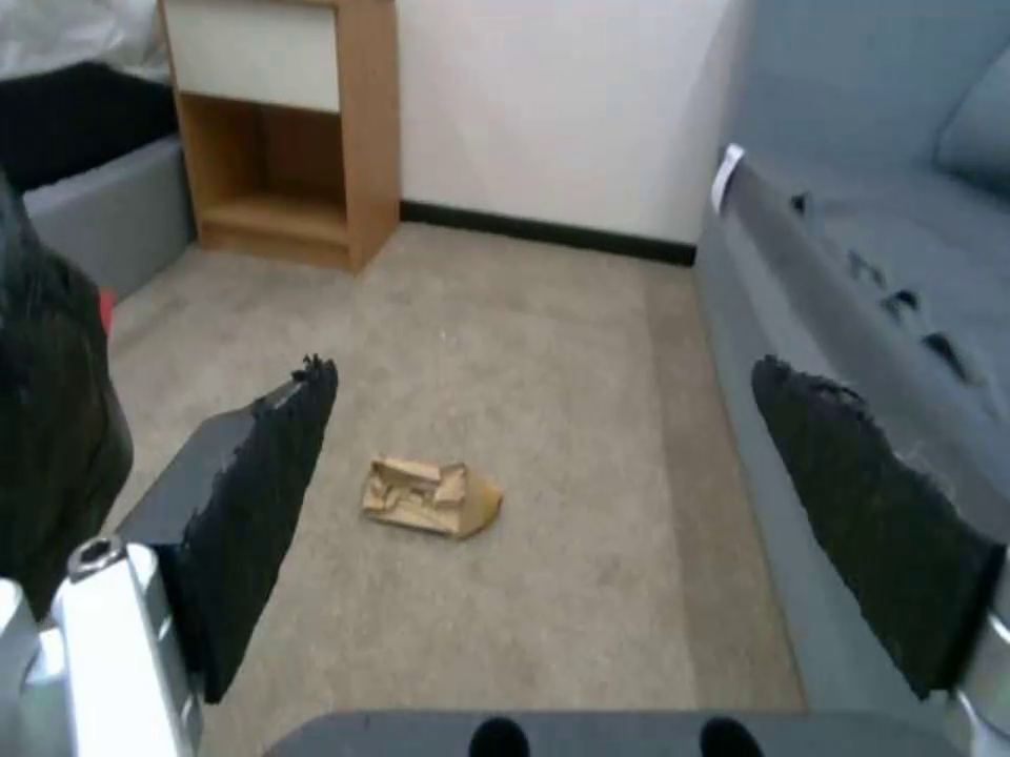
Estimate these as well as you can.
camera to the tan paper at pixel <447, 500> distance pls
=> 654 mm
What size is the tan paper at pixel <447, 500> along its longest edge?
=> 175 mm
